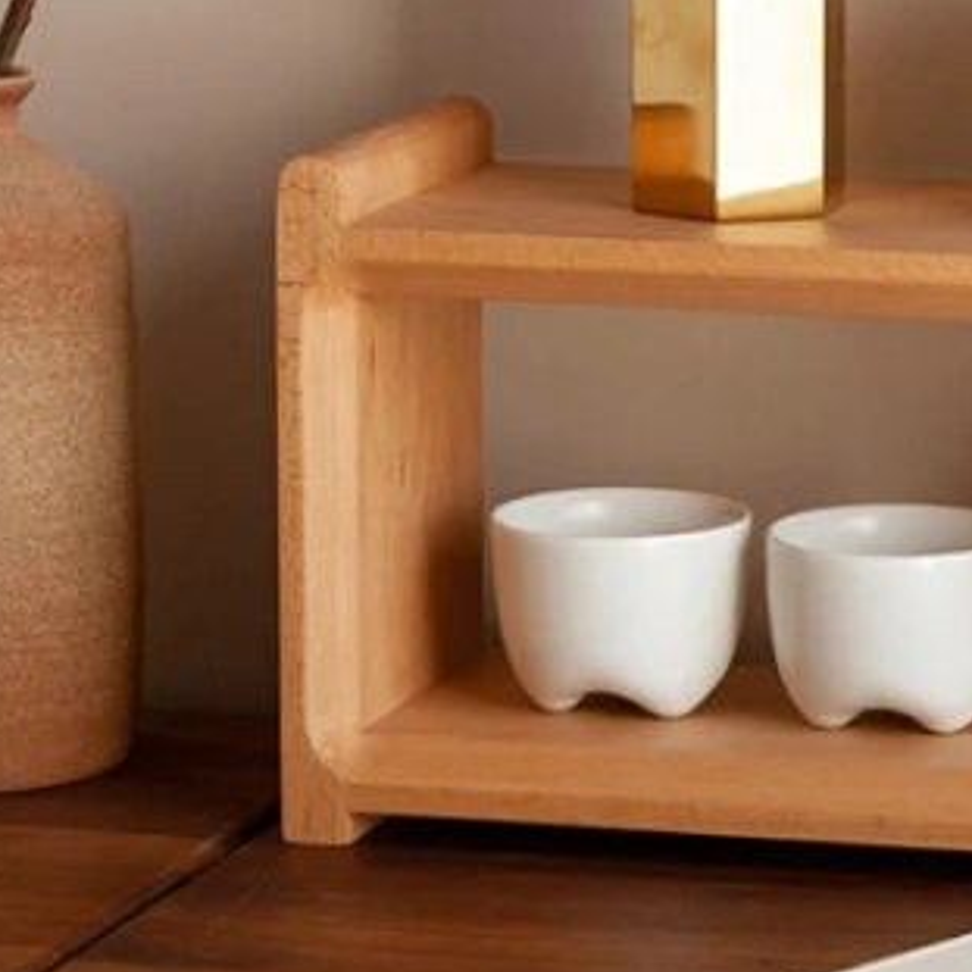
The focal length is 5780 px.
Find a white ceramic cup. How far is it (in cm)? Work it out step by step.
Location: (620, 595)
Edges: (492, 595), (739, 595)
Span in pixels = 739 - 492 = 247 px
Physical span ≈ 7.2 cm
Depth = focal length * physical span / span in pixels = 5780 * 7.2 / 247 = 168.5 cm
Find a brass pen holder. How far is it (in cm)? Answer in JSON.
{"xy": [736, 29], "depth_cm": 166.5}
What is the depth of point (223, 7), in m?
1.843
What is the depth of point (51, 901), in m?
1.609
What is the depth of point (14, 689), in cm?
170.4
